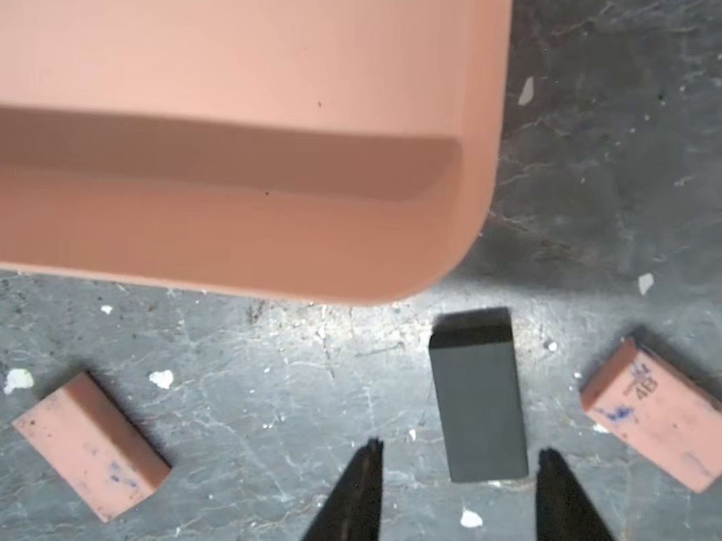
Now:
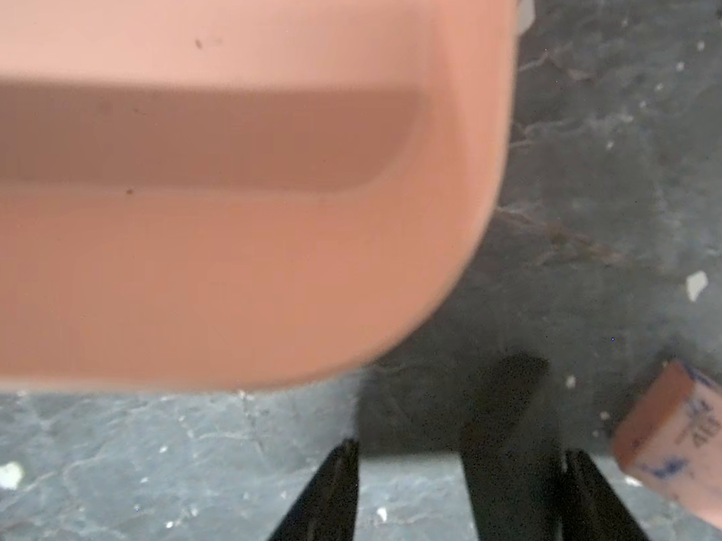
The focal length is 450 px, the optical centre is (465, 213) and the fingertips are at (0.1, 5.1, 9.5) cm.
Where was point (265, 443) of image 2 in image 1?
[335, 372]
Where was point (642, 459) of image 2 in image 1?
[599, 405]
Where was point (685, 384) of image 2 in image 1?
[632, 352]
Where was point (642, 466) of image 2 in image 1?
[599, 410]
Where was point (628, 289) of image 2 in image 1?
[595, 282]
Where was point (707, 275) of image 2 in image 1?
[654, 276]
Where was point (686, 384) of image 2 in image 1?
[633, 352]
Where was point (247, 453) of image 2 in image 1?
[323, 378]
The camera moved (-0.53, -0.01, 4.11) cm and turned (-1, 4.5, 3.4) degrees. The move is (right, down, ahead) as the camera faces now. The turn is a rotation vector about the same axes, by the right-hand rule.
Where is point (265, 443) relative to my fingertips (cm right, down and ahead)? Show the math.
In image 1: (335, 372)
Lens distortion: small
With the camera's turn undone = (335, 372) rotated by (1, -4.5, -3.4) degrees = (306, 376)
Shift in y = 376 − 443 = -67 px
Pixels from centre = 376 − 213 = 163 px
Depth = (focal length × move down − pixels from centre × move ahead) ÷ shift = (450 × (-0.01) − 163 × 4.11) ÷ (-67) = (-4.5 − 669.93) ÷ (-67) = -674.43 ÷ (-67) = 10.1 cm
Right of the camera ≈ -4.5 cm
Down from the camera ≈ 4.8 cm
Offset = (right, down, depth) − fingertips = (-4.5, 4.8, 10.1) − (0.1, 5.1, 9.5) = (-4.6, -0.3, 0.6) cm
Between the fingers? maybe
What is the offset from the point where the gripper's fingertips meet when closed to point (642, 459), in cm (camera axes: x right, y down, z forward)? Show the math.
In image 1: (599, 405)
Lens distortion: small
With the camera's turn undone = (599, 405) rotated by (1, -4.5, -3.4) degrees = (571, 385)
Shift in y = 385 − 459 = -74 px
Pixels from centre = 385 − 213 = 172 px
Depth = (focal length × move down − pixels from centre × move ahead) ÷ shift = (450 × (-0.01) − 172 × 4.11) ÷ (-74) = (-4.5 − 706.92) ÷ (-74) = -711.42 ÷ (-74) = 9.6 cm
Right of the camera ≈ 3.8 cm
Down from the camera ≈ 4.9 cm
Offset = (right, down, depth) − fingertips = (3.8, 4.9, 9.6) − (0.1, 5.1, 9.5) = (3.7, -0.2, 0.1) cm
Between the fingers? maybe
